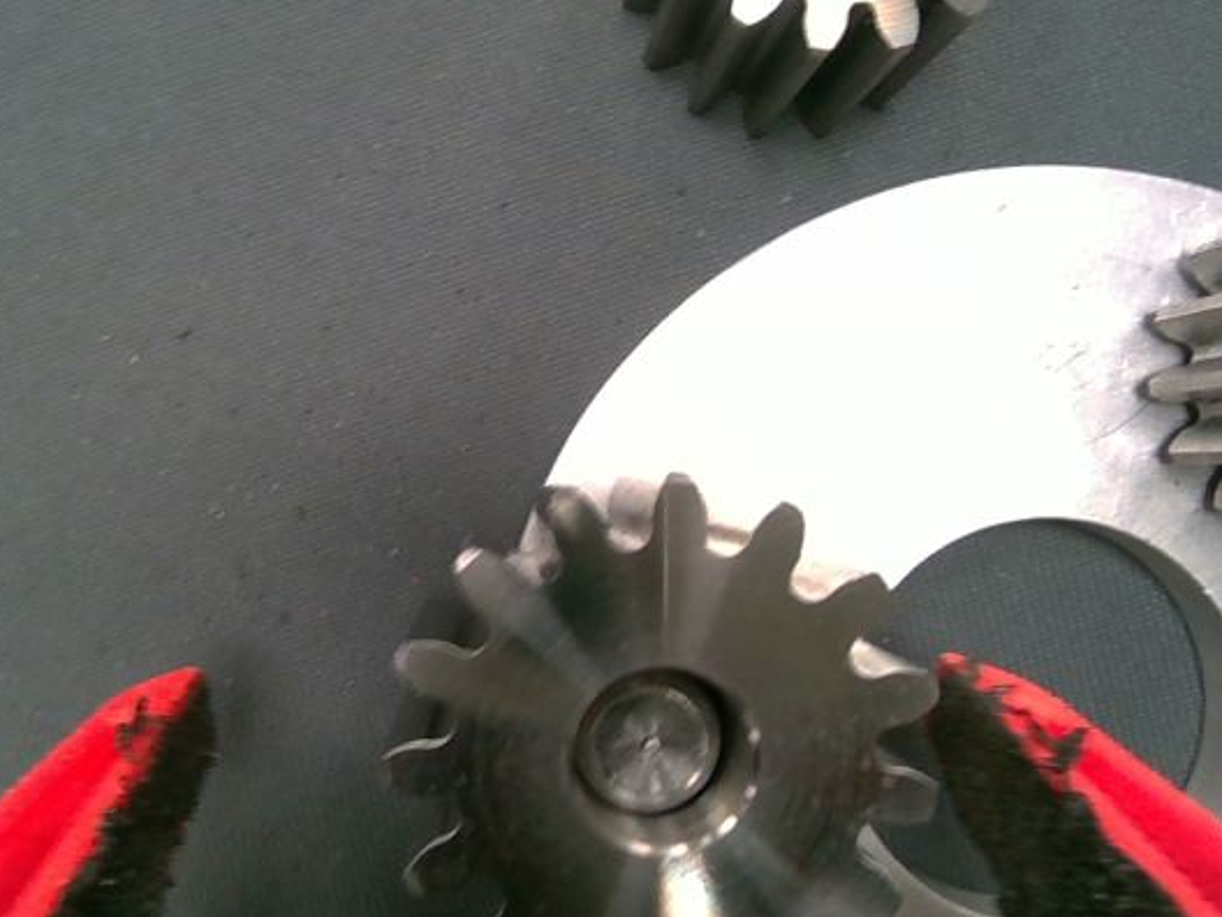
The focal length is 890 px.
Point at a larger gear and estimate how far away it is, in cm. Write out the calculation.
Position in the image: (656, 758)
Opposite edges: (392, 751), (878, 751)
Size in the image = 878 - 392 = 486 px
Physical size ≈ 4.4 cm
Depth = focal length × physical size / size in the image = 890 × 4.4 / 486 = 8.1 cm
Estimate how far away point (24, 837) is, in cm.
7.1
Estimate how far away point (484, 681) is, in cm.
8.0
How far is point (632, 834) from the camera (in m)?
0.082
